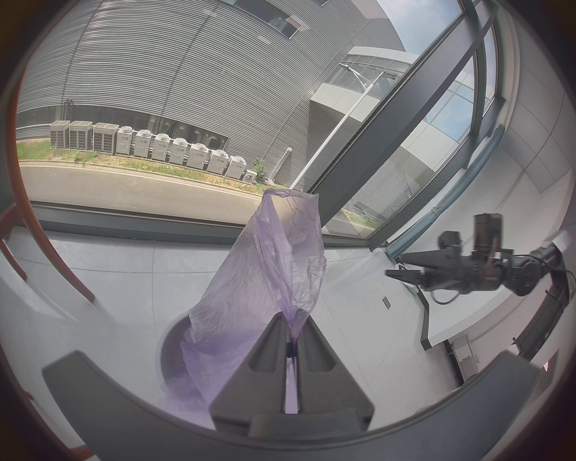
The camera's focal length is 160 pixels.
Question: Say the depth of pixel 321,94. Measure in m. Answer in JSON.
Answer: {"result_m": 0.414}

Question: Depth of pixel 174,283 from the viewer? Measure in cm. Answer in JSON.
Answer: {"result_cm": 44.3}

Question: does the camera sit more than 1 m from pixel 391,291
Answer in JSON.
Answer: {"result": true}

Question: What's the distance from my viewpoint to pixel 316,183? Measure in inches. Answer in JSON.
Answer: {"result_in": 28.7}

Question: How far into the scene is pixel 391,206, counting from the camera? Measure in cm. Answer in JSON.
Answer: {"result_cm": 137.7}

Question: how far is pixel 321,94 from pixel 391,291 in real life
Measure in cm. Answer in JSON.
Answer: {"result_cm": 183.1}

